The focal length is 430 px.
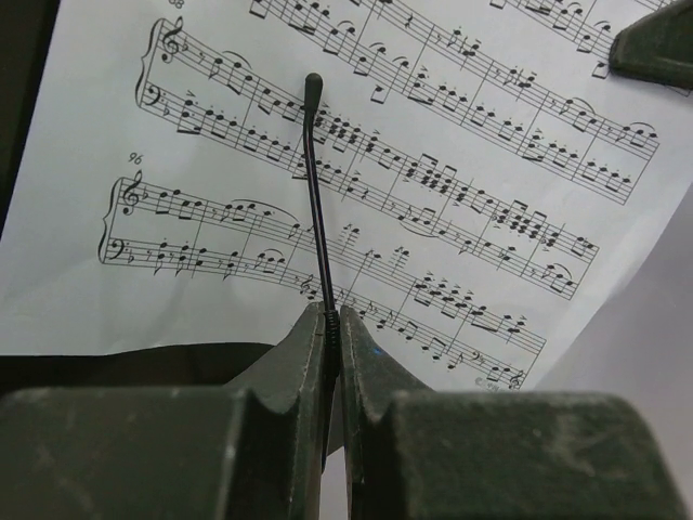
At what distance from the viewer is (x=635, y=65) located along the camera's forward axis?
146 millimetres

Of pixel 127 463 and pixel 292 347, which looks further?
pixel 292 347

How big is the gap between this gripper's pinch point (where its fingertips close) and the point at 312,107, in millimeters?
76

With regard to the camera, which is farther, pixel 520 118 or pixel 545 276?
pixel 545 276

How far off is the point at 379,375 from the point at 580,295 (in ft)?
0.461

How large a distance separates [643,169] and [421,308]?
0.102m

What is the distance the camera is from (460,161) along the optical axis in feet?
0.545

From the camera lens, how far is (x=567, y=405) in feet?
0.110

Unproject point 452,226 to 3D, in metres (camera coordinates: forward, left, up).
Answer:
(0.178, -0.048, 0.015)

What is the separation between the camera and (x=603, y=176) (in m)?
0.163

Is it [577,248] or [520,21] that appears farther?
[577,248]

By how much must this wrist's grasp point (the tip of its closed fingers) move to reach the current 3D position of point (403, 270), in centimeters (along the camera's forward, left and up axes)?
(3.8, -3.0, 1.5)

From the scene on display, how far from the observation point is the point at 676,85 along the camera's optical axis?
15.1cm

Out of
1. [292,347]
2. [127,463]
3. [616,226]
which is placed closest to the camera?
[127,463]

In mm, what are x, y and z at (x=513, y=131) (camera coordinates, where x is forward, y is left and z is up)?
(160, -66, 50)

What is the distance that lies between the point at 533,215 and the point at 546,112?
39mm

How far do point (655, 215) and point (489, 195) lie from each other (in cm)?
6.5

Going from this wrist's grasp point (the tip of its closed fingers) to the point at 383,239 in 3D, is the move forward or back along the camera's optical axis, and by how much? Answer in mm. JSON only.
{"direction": "forward", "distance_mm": 34}

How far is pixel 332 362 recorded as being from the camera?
12.6 centimetres

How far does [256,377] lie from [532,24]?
151mm

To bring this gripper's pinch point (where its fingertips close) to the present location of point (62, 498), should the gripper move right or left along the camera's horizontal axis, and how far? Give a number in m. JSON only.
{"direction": "left", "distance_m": 0.017}

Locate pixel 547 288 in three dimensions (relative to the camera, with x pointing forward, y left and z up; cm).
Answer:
(18.5, -9.1, -1.1)

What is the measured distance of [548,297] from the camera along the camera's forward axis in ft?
0.612

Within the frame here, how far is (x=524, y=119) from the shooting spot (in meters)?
0.158

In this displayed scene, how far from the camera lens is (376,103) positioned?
16.3 cm

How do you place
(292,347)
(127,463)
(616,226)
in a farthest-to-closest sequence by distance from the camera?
(616,226), (292,347), (127,463)

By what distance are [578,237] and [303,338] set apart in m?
0.129
